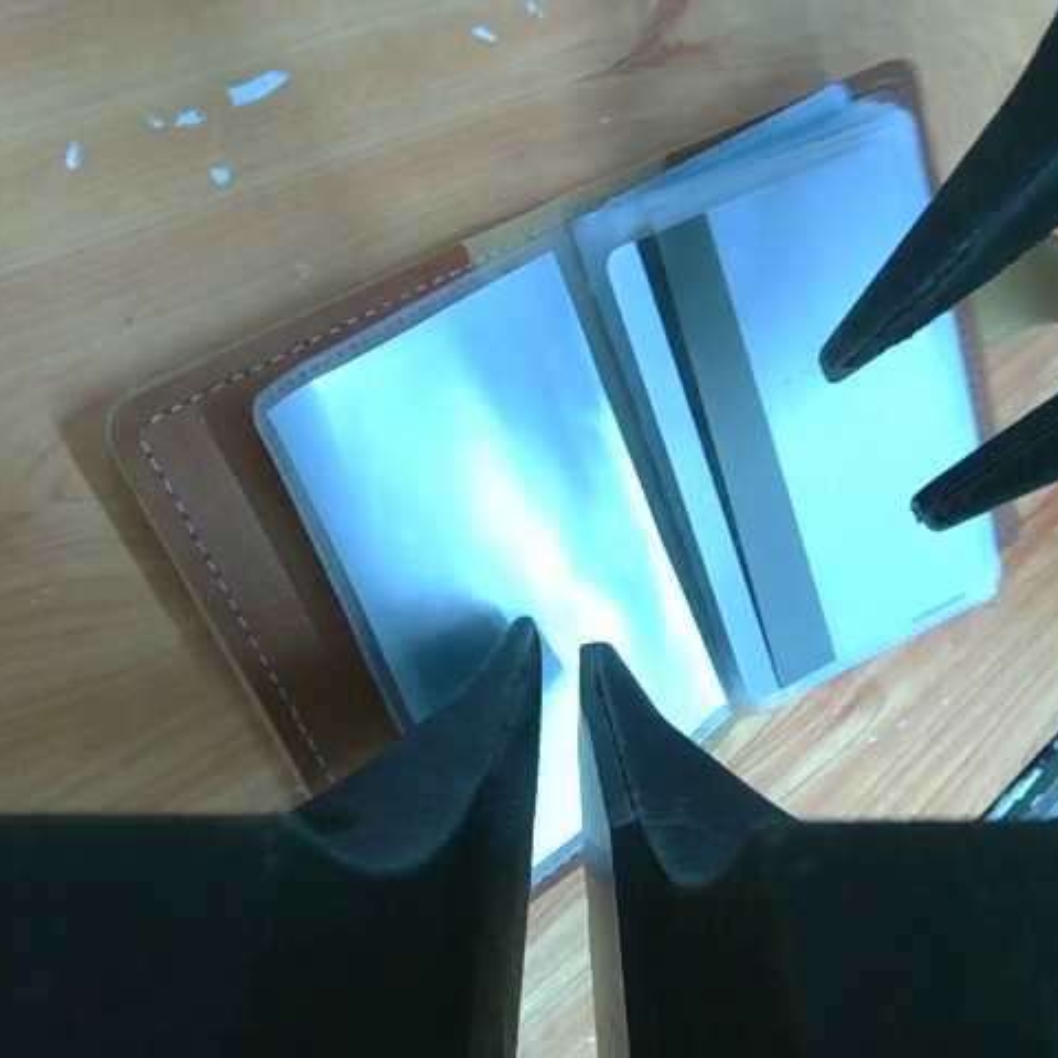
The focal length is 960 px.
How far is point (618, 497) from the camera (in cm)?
16.2
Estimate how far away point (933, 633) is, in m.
0.23
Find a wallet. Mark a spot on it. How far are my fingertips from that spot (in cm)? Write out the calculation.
Where the fingertips would meet: pixel (554, 657), depth ≈ 14.9 cm
Wallet: pixel (545, 435), depth ≈ 15.3 cm
Forward = object depth - fingertip depth = 15.3 - 14.9 = 0.4 cm
Right of the fingertips ≈ -0.1 cm
Down from the fingertips ≈ -3.5 cm
Straight-line distance = sqrt(forward^2 + right^2 + down^2) = sqrt(0.4^2 + (-0.1)^2 + (-3.5)^2) = 3.5 cm
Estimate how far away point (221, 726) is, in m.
0.14
